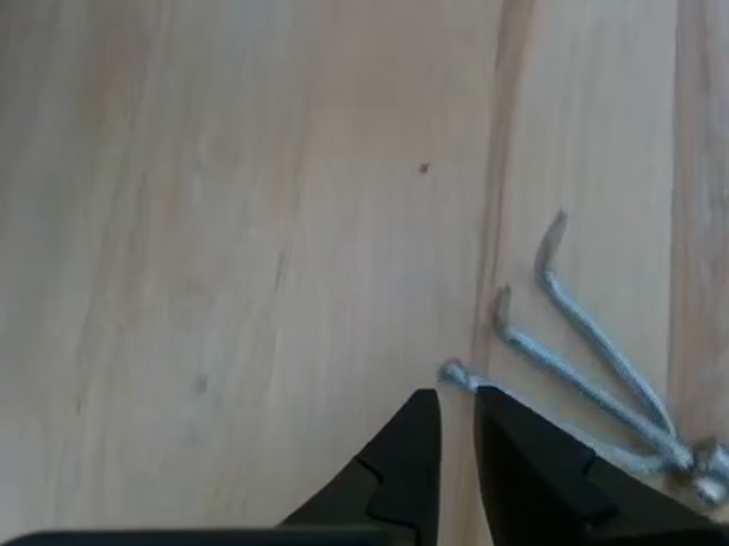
am i left of the wooden-handled rake near (590,384)
a: No
b: Yes
b

Approach-axis distance from fingertips to the wooden-handled rake near (590,384), please. (Unit: centimeters)
1.6 cm

